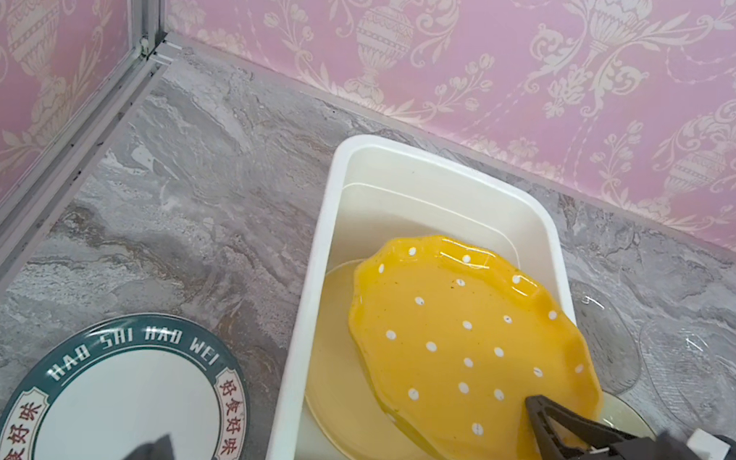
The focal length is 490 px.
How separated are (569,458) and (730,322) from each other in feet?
2.248

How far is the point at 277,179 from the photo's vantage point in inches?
24.76

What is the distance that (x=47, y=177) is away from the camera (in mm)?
579

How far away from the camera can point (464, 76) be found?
711 millimetres

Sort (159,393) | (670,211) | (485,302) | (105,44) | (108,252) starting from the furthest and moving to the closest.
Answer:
(670,211) → (105,44) → (108,252) → (159,393) → (485,302)

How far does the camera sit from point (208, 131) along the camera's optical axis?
2.091 ft

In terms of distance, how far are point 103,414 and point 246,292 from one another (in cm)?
15.8

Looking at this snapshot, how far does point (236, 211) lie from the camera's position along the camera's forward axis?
1.925 feet

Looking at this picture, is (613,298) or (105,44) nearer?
(105,44)

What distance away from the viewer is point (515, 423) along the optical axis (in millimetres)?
335

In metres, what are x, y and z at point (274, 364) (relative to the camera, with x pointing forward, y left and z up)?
(0.507, 0.090, -0.122)

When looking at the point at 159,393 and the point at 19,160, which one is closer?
the point at 159,393

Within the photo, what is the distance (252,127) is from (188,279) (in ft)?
0.736

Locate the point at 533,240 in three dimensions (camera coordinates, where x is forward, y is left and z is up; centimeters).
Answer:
(47.5, -16.6, -0.9)

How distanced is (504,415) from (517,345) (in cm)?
6.2

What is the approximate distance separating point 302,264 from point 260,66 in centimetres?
32.5

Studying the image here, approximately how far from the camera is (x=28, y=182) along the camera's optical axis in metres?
0.573

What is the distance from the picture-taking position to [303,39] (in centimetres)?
71.4

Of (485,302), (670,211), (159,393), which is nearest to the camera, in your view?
(485,302)

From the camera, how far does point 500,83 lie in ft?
2.332

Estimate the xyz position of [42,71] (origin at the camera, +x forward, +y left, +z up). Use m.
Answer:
(0.543, 0.346, 0.162)

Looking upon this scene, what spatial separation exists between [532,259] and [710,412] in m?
0.402

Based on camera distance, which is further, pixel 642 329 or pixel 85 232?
pixel 642 329
